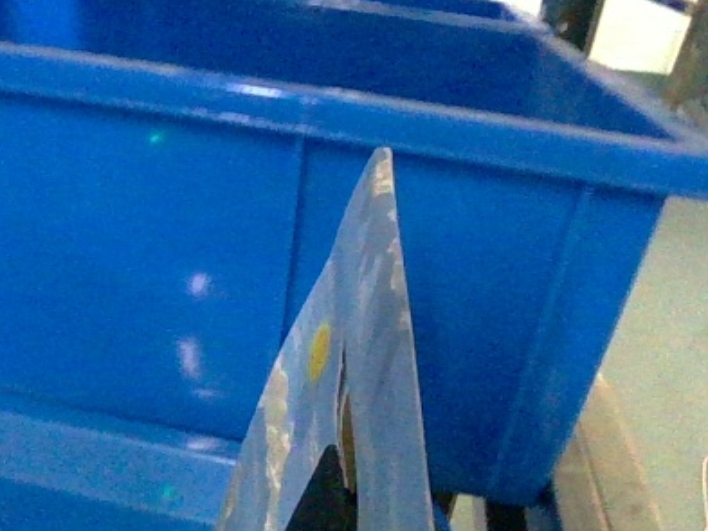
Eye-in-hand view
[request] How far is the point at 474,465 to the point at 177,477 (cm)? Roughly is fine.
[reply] 13 centimeters
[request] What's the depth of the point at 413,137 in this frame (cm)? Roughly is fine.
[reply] 23 centimeters
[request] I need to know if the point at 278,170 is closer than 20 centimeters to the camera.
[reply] no
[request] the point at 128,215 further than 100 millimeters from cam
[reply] yes
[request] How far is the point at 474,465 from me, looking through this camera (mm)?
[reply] 315 millimeters
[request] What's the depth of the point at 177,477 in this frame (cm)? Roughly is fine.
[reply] 30 centimeters
